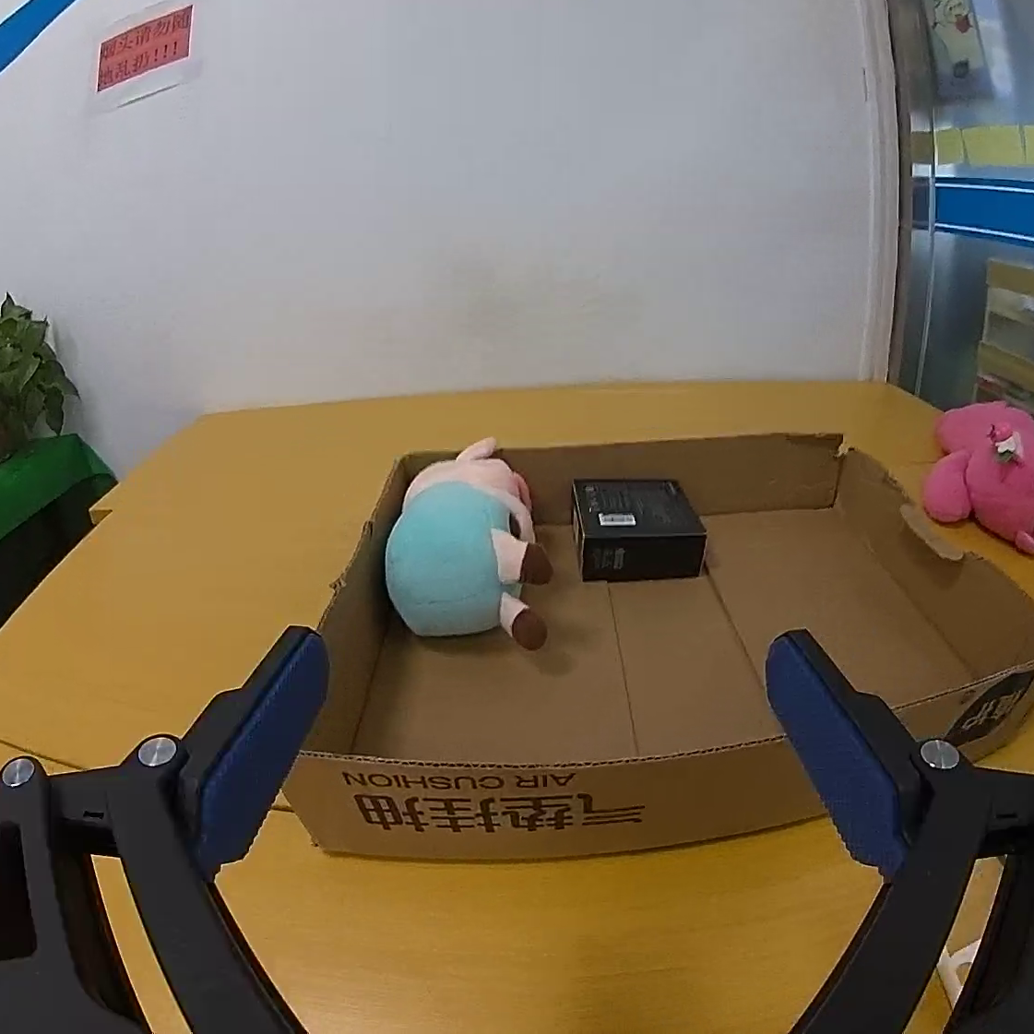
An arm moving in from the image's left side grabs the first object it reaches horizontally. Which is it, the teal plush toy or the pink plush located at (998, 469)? the teal plush toy
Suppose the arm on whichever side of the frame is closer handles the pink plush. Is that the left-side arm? no
